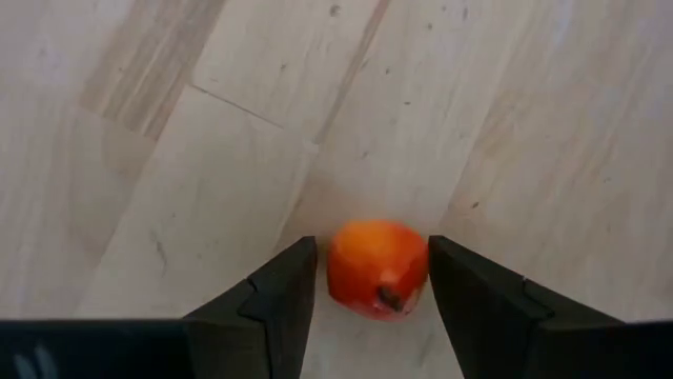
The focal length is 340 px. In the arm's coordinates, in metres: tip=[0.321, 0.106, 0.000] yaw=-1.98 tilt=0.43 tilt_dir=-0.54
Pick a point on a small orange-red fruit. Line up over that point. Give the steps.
Small orange-red fruit: at (376, 267)
Going straight down, the gripper lands at: (371, 250)
Offset right in the picture ≈ -0.002 m
Offset up in the picture ≈ -0.003 m
Picture right, in the arm's axes = (cos(yaw), sin(yaw)) = (cos(-1.98), sin(-1.98)) = (-0.398, -0.917)
Picture up, in the arm's axes = (-sin(yaw), cos(yaw)) = (0.917, -0.398)
Move = offset right × picture right + offset up × picture up = -0.002 × (-0.398, -0.917) + (-0.003) × (0.917, -0.398) = (-0.002, 0.003) m
Target = tip + move = (0.321, 0.106) + (-0.002, 0.003) = (0.319, 0.109) m
Distance to move = √((-0.002)² + 0.003²) = 0.004 m
Already lined up (within 0.02 m)? 0.004 < 0.02, so yes
